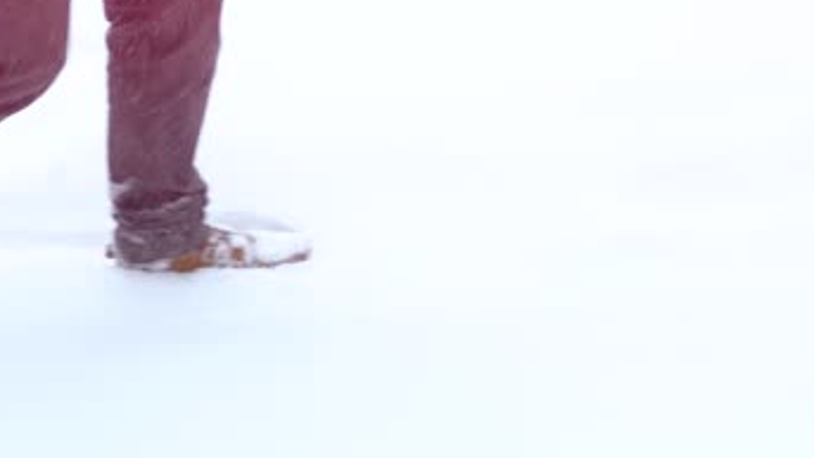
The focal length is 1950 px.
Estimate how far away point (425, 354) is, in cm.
259.4
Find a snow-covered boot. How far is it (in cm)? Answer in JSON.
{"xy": [233, 247], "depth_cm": 288.6}
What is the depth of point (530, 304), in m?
2.723
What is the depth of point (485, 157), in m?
3.266
